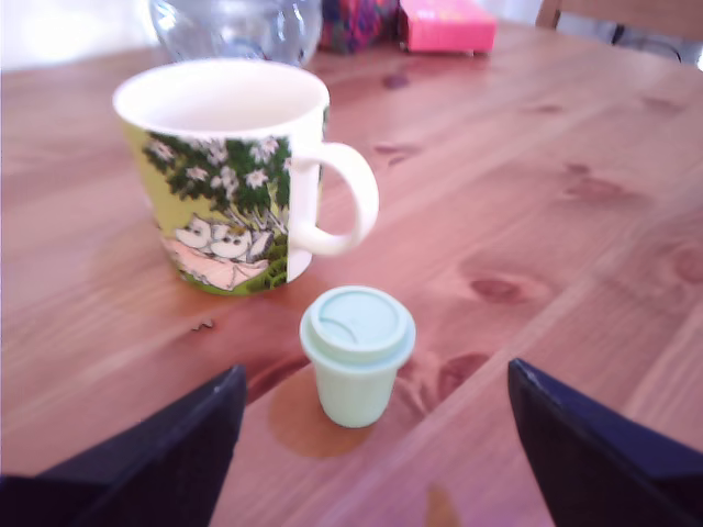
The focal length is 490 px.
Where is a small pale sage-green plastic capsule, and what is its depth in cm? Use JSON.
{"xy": [357, 370], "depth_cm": 14.3}
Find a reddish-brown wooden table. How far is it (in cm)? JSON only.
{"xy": [571, 220], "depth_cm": 28.3}
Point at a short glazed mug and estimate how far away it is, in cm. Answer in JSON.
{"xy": [233, 177], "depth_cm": 17.9}
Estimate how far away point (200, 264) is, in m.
0.21
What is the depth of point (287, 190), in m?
0.19
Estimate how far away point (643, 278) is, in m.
0.24
